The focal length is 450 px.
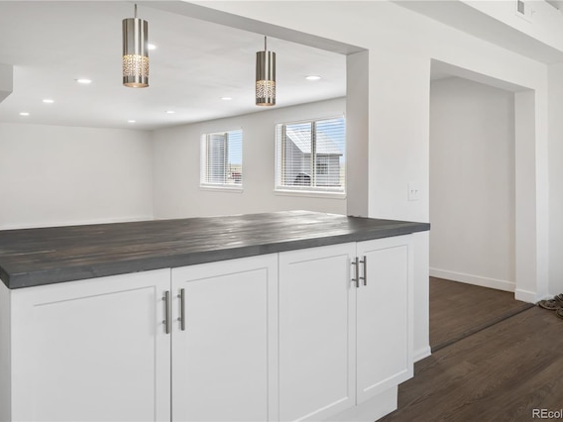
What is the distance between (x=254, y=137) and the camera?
7451 mm

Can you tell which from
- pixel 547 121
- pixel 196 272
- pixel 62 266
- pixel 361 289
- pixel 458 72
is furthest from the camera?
pixel 547 121

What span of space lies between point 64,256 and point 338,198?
16.0 feet

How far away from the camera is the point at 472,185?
4.95 m

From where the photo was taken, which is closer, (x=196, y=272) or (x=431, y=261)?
(x=196, y=272)

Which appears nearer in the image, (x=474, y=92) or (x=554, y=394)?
(x=554, y=394)

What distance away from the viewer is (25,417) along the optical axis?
47.1 inches

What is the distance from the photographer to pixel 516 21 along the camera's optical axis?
3209mm

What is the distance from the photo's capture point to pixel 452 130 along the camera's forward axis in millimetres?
5071

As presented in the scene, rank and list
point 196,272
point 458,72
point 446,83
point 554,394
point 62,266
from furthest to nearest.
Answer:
point 446,83 → point 458,72 → point 554,394 → point 196,272 → point 62,266

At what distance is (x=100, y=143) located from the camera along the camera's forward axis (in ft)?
33.3

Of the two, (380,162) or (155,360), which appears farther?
(380,162)

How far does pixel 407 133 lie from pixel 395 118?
15 cm

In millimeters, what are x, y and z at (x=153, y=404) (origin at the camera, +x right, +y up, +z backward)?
(-402, -607, -1405)

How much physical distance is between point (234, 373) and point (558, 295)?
3.83 metres

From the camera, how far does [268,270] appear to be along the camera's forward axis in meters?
1.67

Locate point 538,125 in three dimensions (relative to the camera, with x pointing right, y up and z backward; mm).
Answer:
(2395, 798, -4195)

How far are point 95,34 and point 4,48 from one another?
3.24ft

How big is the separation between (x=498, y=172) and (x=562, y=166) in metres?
0.61

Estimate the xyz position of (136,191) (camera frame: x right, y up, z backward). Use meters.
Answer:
(-3.47, 0.46, -10.73)

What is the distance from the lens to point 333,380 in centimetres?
192

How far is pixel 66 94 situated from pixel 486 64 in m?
4.92

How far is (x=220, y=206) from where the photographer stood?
8.39 metres
